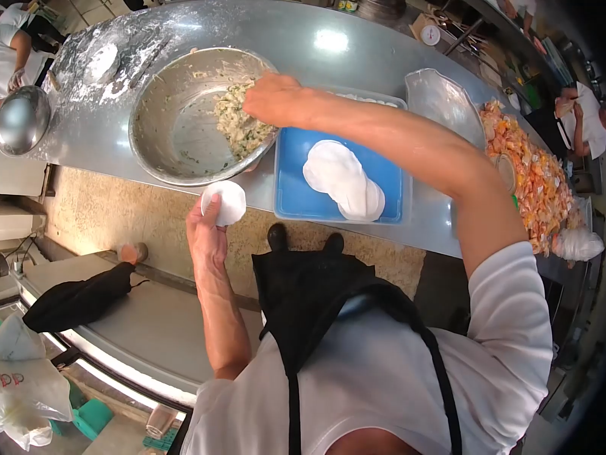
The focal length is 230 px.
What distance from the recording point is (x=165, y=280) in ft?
3.84

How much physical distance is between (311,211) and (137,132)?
0.41 meters

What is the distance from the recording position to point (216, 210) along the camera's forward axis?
0.36 m

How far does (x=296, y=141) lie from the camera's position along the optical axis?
480 millimetres

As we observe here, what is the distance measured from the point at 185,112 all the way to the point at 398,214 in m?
0.58

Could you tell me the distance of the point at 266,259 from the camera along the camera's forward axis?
75.2 cm

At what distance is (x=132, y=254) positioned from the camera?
1160mm

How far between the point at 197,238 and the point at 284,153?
0.26 m

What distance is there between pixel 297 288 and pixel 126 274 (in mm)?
872

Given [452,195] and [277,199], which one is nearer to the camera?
[452,195]

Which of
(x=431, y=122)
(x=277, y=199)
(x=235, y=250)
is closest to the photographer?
(x=431, y=122)

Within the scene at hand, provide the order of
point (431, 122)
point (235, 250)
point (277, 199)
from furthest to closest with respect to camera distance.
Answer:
1. point (235, 250)
2. point (277, 199)
3. point (431, 122)

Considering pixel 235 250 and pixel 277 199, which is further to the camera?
pixel 235 250

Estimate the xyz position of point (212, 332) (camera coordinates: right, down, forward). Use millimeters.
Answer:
(-156, 190, 365)

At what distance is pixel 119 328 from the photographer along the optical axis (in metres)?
0.69

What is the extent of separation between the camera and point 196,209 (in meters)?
0.37

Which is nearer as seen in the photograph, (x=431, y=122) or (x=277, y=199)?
(x=431, y=122)

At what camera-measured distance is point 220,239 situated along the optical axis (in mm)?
380

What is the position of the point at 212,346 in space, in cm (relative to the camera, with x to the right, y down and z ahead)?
(-16.1, 22.3, 36.5)

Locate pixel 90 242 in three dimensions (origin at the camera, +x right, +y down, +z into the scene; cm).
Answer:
(-171.8, 14.6, 130.5)

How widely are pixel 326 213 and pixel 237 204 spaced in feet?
0.64

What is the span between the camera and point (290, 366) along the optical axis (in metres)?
0.23

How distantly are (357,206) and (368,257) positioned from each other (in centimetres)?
105.0
